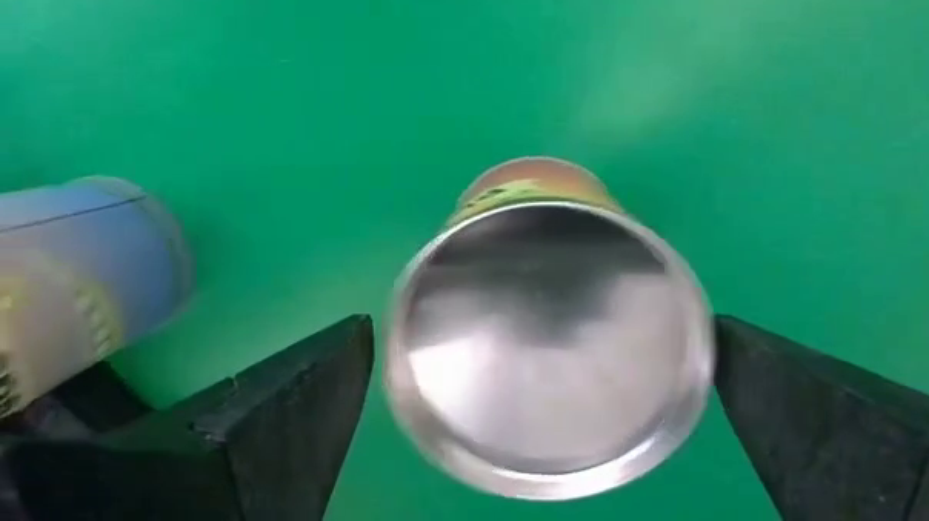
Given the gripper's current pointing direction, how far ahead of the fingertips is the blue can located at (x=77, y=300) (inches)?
1.9 in

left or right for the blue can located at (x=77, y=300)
Left

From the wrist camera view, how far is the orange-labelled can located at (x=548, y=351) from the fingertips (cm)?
0.7 cm

